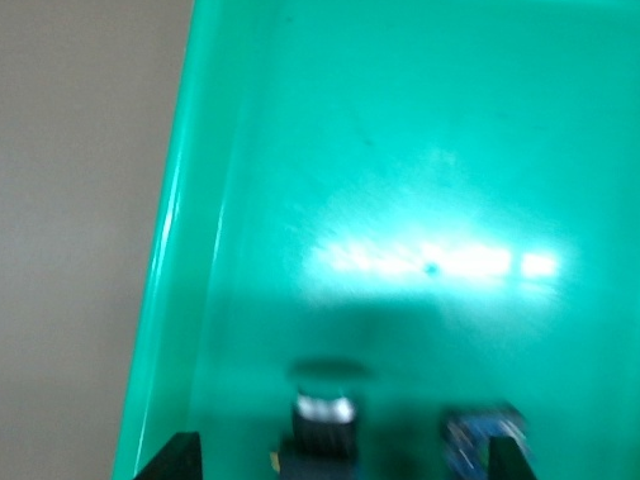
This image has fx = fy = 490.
Question: Tell me if the green tray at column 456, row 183 is further right than the fingers. Answer yes or no.
Answer: yes

Question: how much further does the gripper need to advance to be level with the green tray
In centimetres, please. Reply in plain English.
Answer: The approach-axis offset between the TCP and the green tray is 8.4 cm.

Question: in my own camera frame should I move up or down so I'm pointing straight at the green tray
Reply in plain English.
Answer: In the wrist camera image, pointing straight at the green tray requires the gripper to move up.

